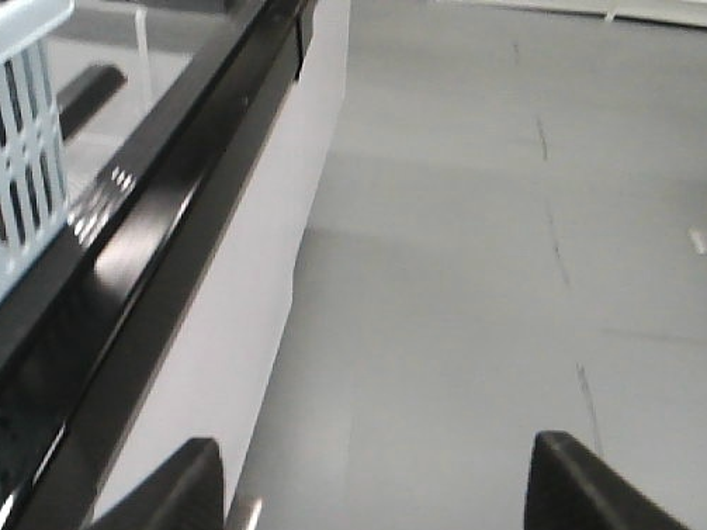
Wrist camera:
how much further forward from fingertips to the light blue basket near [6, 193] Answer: 24.6 cm.
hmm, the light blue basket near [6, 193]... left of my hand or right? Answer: Left.
